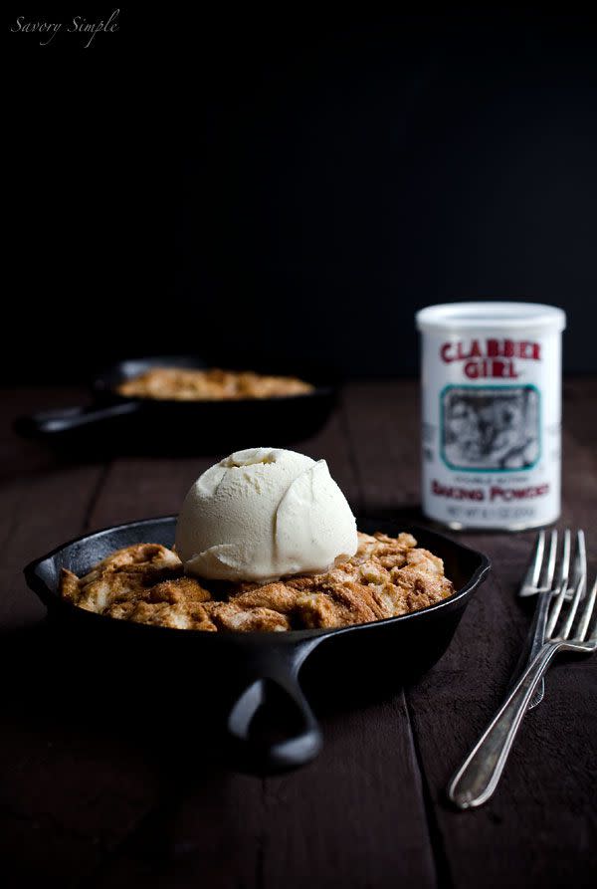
### Need the golden brown crust located at (x=264, y=604)'s length. Report lengths in metres.
0.138 m, roughly.

### How wide does the hand have to open to take the scoop of vanilla ice cream located at (x=264, y=518)? Report lengths in metres.
Close to 0.063 m.

### Which object is physically larger, the white canister located at (x=492, y=414) or the canister lid located at (x=491, y=317)?
That's the white canister.

